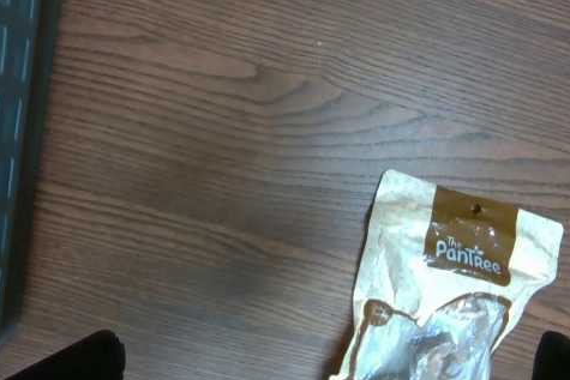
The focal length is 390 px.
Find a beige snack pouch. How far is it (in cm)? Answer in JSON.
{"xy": [461, 254], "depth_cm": 29.0}
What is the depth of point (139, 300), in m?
0.303
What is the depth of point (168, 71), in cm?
28.3
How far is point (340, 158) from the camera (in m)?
0.299
